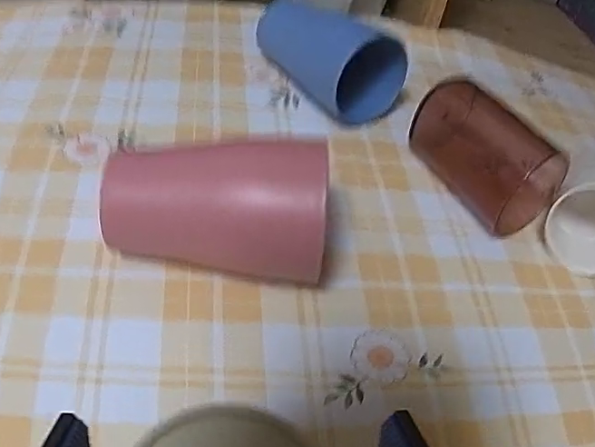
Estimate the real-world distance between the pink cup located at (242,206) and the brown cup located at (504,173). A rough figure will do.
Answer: Around 17 centimeters.
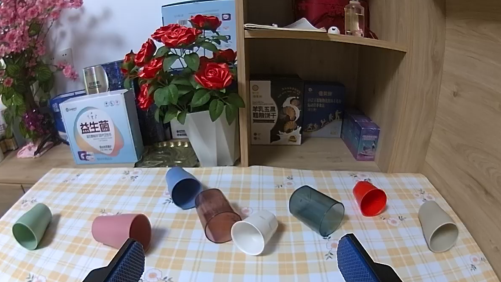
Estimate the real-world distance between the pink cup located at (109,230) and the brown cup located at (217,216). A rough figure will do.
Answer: Around 20 centimeters.
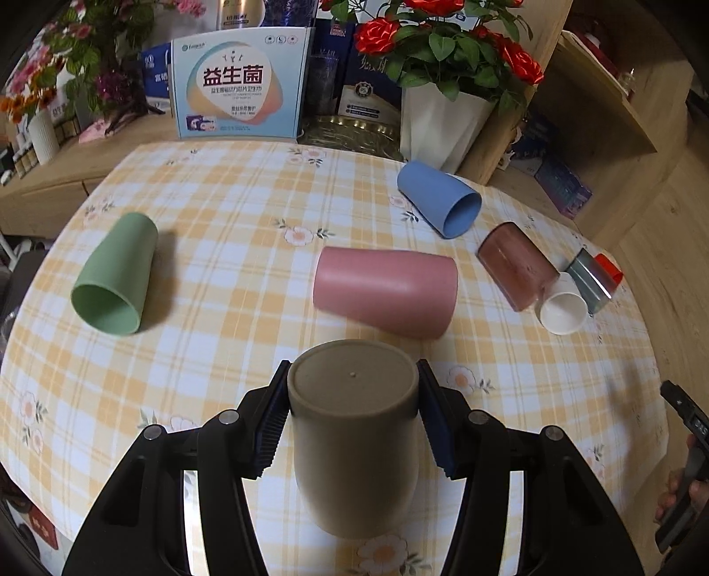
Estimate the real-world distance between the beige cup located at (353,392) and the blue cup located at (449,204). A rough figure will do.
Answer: Around 26 centimeters.
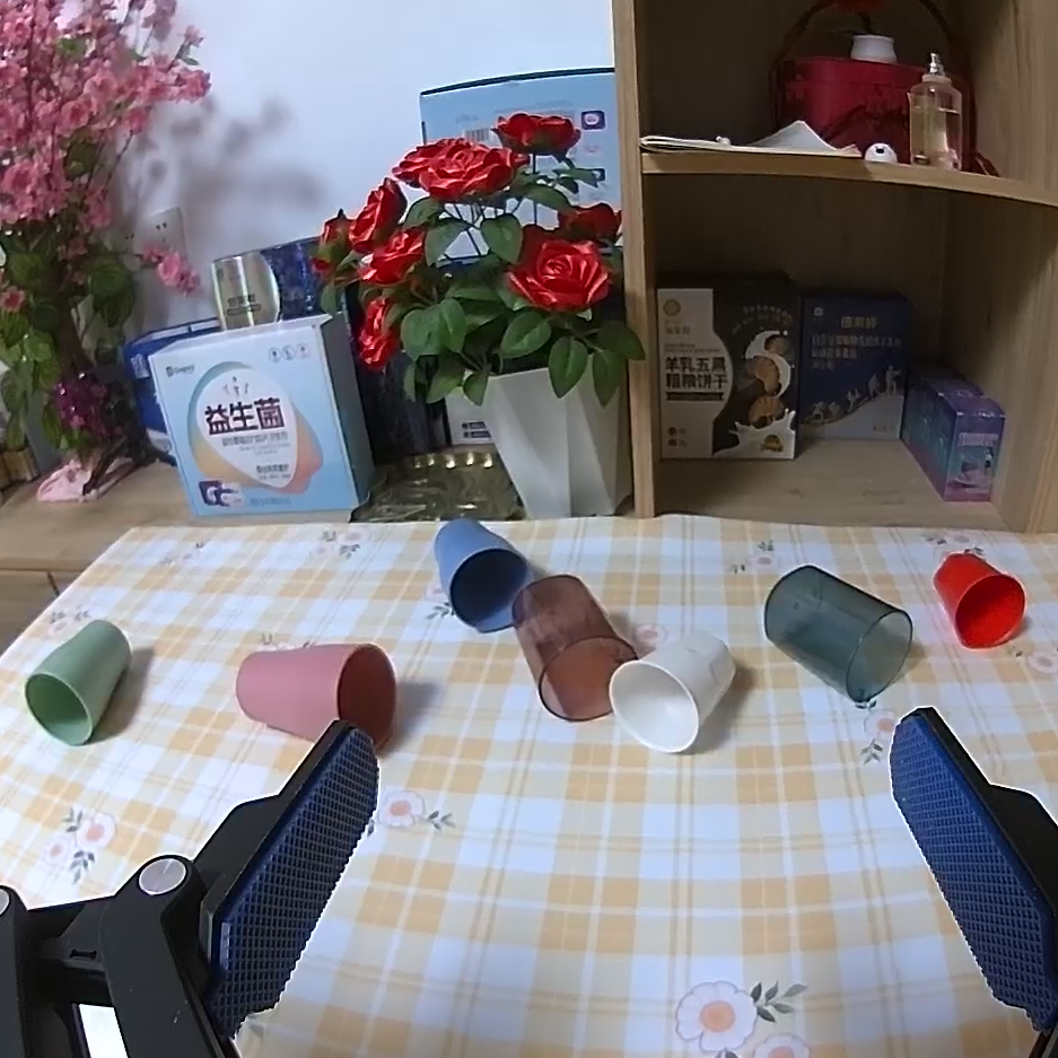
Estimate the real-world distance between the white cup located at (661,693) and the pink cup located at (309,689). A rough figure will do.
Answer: Around 23 centimeters.
